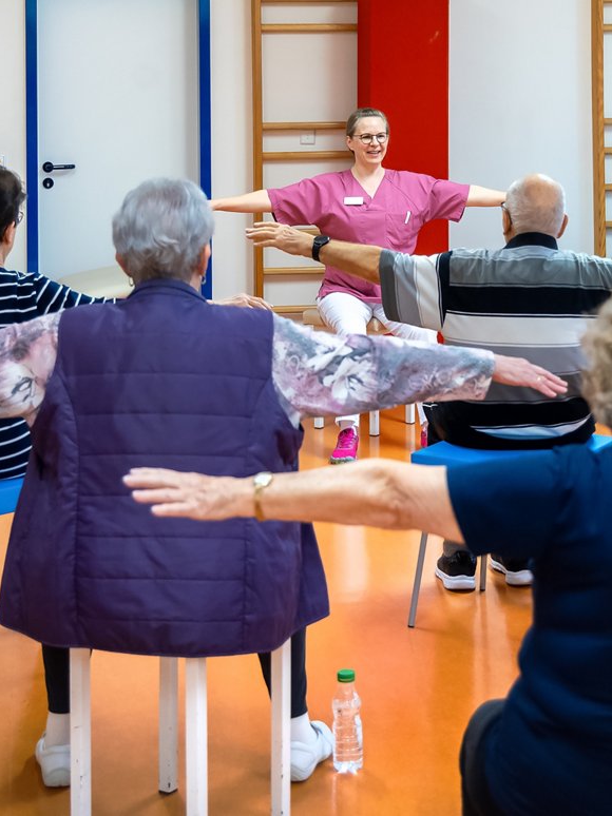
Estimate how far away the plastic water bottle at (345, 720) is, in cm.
296.3
